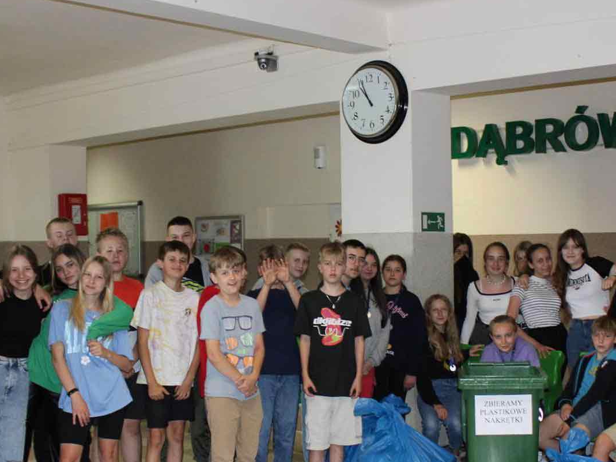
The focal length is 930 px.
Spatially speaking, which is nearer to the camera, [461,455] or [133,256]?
[461,455]

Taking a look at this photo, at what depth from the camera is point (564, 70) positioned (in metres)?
5.99

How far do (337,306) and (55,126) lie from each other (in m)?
5.39

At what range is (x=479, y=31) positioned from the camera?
6.36 meters

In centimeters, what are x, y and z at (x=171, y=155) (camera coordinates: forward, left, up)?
(1200, 175, 96)

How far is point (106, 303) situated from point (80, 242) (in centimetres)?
574

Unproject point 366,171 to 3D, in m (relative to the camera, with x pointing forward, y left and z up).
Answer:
(6.88, -0.43, 0.44)

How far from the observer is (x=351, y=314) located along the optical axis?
5202 mm

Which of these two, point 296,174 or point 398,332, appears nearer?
point 398,332

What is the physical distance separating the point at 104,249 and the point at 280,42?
288 centimetres

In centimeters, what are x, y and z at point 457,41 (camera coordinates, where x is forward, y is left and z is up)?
(646, -103, 130)

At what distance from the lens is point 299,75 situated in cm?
731

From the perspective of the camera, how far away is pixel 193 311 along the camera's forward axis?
5.02 meters

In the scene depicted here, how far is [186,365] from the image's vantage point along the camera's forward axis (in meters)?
5.01

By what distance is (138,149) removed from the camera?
12.5 meters

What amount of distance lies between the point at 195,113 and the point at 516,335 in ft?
12.0

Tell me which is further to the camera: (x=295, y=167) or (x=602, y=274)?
(x=295, y=167)

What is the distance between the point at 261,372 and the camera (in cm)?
535

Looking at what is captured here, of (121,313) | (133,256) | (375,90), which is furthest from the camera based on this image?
(133,256)

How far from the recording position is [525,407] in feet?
15.7

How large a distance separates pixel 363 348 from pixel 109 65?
4.45m

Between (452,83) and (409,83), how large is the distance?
0.35 m

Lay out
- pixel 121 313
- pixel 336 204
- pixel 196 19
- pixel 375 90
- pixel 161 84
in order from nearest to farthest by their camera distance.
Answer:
pixel 121 313, pixel 196 19, pixel 375 90, pixel 161 84, pixel 336 204
